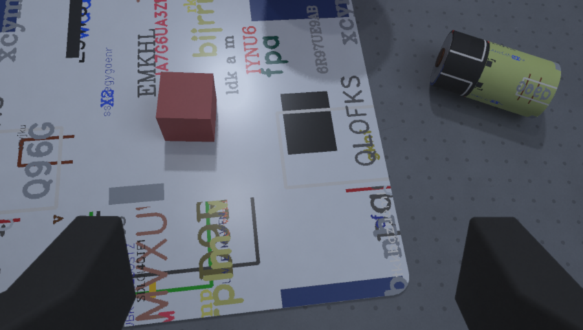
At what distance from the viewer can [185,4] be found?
0.288 metres

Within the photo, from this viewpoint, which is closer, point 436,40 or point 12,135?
point 12,135

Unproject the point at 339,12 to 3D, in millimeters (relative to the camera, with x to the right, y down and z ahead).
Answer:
(30, -97, 296)

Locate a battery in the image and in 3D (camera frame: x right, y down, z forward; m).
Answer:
(496, 74), at (0.111, -0.049, 0.253)

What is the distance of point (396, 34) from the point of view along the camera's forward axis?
29.5 centimetres

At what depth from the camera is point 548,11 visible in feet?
1.024

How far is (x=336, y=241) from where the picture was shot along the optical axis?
0.783ft

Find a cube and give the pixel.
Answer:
[187, 106]

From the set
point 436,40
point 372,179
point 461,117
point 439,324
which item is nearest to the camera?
point 439,324

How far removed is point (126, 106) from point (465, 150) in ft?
0.633

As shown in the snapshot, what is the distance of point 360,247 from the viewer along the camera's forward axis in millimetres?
238

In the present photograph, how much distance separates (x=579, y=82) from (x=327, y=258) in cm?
19.7

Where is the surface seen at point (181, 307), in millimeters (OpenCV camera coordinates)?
(-52, 67, 221)

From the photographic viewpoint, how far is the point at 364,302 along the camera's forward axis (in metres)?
0.230

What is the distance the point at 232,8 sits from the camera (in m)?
0.290

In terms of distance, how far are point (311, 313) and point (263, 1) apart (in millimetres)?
189

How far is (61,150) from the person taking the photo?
0.246m

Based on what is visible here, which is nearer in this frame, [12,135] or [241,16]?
[12,135]

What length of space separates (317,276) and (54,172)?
0.475 ft
